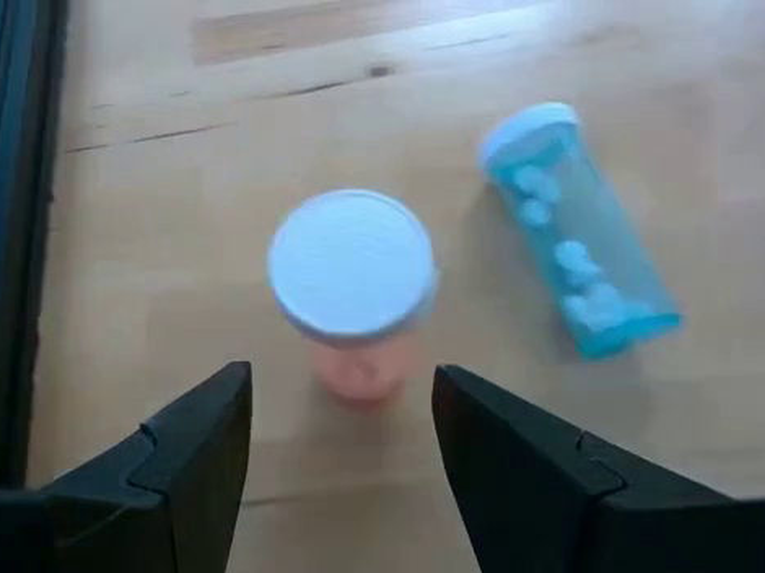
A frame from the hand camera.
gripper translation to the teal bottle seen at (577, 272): Right 6.1 cm; up 1.5 cm; forward 3.5 cm.
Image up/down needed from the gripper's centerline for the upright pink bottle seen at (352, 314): Up.
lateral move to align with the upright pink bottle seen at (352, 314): Left 0.2 cm.
